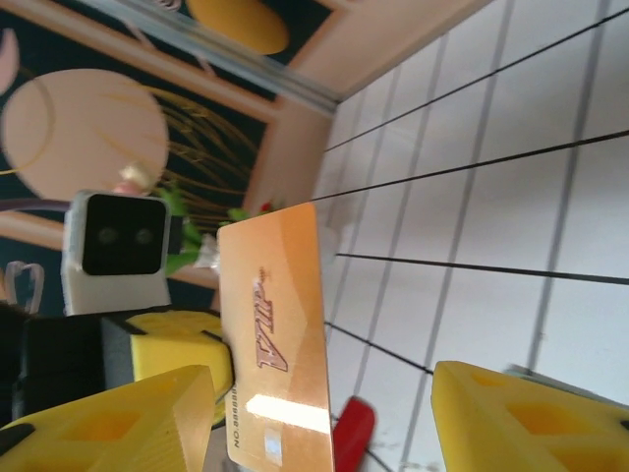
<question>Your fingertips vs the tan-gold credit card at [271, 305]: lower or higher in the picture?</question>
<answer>lower</answer>
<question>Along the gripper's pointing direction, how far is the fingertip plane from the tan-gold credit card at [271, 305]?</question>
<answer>roughly 3.5 cm</answer>
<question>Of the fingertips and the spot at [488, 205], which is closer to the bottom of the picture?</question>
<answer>the fingertips</answer>
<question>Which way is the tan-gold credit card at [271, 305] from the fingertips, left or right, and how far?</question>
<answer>1.6 cm left</answer>
